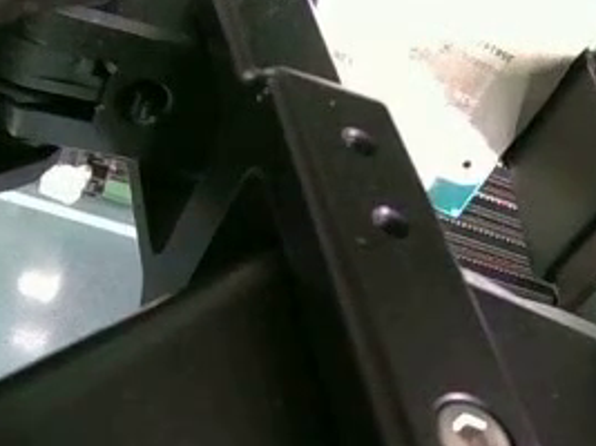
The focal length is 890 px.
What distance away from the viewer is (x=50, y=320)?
201 mm

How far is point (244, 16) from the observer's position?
0.12 m

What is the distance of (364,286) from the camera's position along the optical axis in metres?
0.08

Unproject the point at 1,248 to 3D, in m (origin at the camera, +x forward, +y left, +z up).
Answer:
(0.213, 0.067, -0.007)

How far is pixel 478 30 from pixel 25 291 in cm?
11.4

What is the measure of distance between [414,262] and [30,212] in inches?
6.27

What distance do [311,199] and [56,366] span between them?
0.03m

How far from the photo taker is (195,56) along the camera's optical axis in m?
0.12

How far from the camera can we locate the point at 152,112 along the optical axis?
12.7 centimetres

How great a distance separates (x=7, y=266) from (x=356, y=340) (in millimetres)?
152

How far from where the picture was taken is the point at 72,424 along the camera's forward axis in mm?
66

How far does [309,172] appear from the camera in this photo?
9.1 centimetres

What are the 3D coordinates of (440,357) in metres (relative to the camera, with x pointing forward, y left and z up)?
(0.076, -0.012, -0.012)

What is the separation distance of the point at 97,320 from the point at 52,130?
3.49 inches

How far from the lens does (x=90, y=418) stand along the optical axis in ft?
0.22

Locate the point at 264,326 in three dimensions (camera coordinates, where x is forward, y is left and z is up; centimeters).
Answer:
(8.2, 0.3, -1.0)

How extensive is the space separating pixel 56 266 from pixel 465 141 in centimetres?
10.2

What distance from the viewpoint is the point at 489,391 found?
75 millimetres
